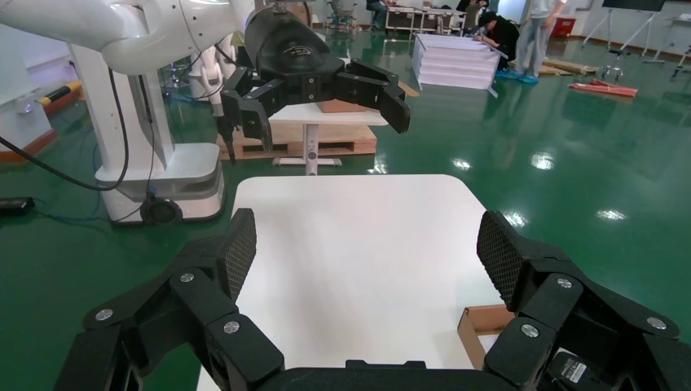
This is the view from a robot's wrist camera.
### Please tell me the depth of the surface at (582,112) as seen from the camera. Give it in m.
The surface at (582,112) sits about 3.44 m away.

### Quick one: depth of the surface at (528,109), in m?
Roughly 3.54 m from the viewpoint.

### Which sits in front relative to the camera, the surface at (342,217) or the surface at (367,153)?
Pretty sure it's the surface at (342,217).

